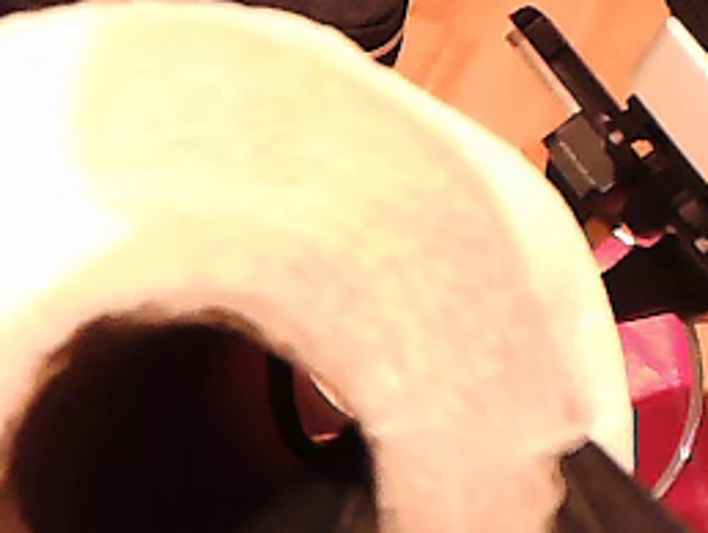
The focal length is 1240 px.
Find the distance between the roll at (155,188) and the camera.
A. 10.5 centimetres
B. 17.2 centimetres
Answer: A
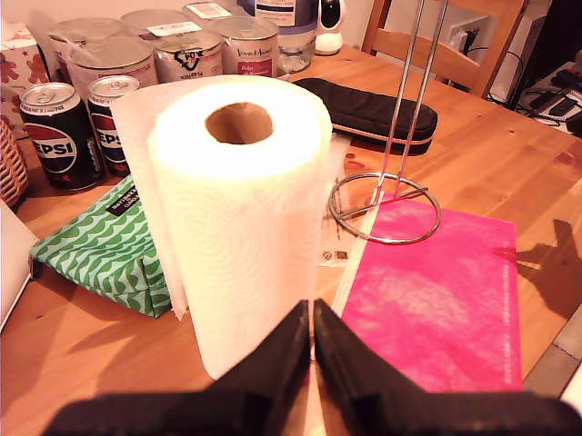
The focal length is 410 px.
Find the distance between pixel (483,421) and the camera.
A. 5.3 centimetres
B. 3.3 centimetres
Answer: A
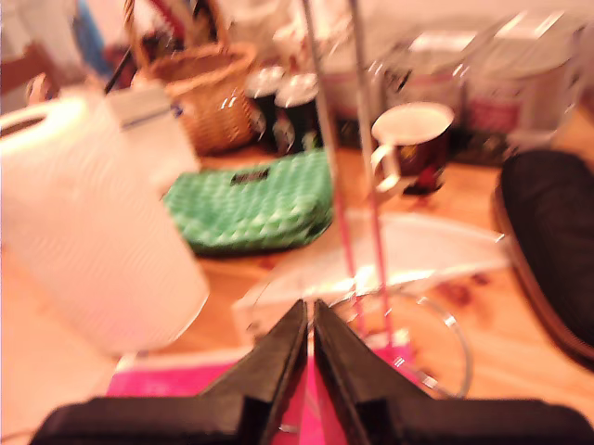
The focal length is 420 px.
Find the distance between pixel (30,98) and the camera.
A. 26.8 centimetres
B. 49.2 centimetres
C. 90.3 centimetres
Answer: C
